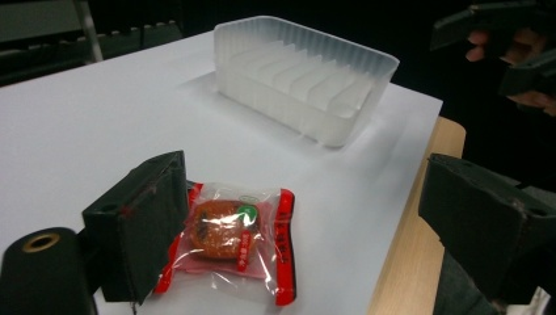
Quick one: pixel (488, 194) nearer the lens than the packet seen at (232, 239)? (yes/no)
yes
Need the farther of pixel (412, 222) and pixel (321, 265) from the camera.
pixel (412, 222)
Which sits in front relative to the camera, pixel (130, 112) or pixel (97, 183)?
pixel (97, 183)
